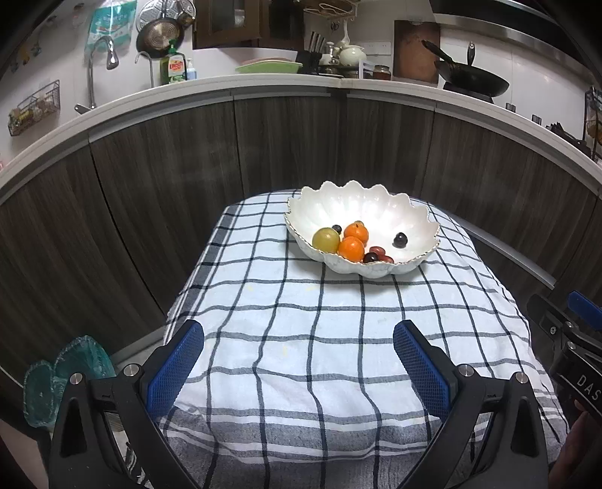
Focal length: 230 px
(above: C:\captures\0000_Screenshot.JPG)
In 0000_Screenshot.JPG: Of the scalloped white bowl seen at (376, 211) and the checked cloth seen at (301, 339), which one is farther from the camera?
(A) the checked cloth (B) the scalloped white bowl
(B)
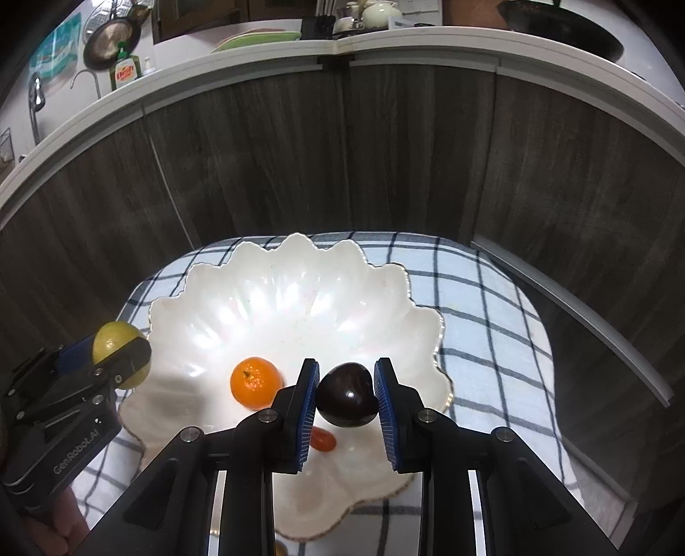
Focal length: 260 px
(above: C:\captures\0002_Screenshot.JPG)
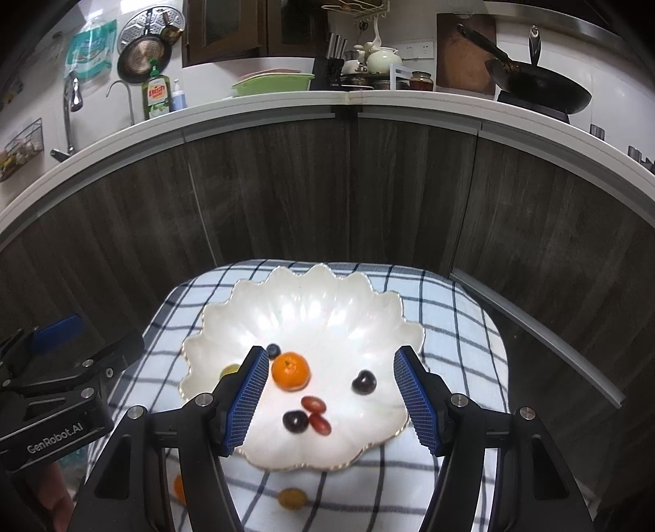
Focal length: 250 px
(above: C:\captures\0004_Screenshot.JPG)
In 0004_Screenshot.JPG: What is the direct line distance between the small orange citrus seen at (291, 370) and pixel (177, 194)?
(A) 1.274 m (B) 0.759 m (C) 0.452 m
(C)
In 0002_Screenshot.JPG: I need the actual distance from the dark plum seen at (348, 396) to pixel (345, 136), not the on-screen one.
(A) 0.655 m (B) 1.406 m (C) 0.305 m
(A)
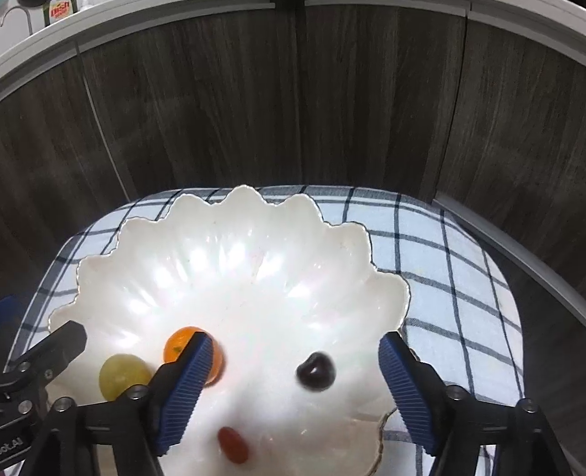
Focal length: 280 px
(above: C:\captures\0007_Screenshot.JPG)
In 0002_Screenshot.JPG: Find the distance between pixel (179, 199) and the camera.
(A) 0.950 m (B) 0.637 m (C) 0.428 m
(C)
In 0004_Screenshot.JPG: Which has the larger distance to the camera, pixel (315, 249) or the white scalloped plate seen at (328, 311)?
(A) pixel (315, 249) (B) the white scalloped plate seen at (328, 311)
(A)
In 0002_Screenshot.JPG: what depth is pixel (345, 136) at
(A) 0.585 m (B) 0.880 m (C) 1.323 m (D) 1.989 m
(A)
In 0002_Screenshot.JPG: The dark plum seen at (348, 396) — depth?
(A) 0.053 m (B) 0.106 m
(B)
